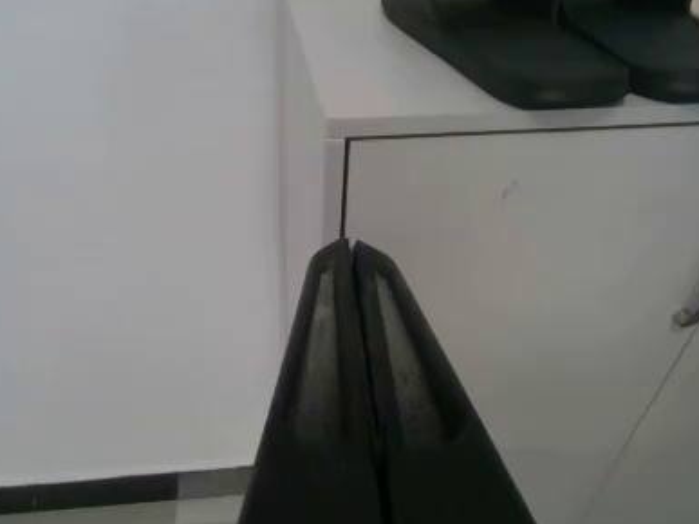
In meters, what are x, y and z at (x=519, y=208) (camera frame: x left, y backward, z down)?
(-0.096, -0.346, -0.030)

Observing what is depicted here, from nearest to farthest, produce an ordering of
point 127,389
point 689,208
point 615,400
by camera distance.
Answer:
point 689,208 → point 615,400 → point 127,389

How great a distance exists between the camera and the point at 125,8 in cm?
52.9

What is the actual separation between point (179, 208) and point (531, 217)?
0.426 m

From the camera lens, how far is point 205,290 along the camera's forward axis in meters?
0.726

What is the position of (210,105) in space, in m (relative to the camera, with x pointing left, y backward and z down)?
(0.142, -0.594, -0.158)

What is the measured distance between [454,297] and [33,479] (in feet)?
2.718

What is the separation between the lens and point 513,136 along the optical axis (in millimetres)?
315

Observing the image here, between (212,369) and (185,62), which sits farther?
(212,369)

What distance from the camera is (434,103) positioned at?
305 millimetres

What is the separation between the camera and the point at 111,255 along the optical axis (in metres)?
0.672

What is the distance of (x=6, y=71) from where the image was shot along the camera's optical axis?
21.12 inches

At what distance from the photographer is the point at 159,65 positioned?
1.845 feet

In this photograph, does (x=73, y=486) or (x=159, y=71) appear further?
(x=73, y=486)

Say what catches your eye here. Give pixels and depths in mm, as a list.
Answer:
- black slippers [568,28]: 376 mm

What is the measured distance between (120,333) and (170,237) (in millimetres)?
166

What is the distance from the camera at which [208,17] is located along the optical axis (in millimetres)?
548

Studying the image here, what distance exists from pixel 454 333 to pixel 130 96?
0.397 metres
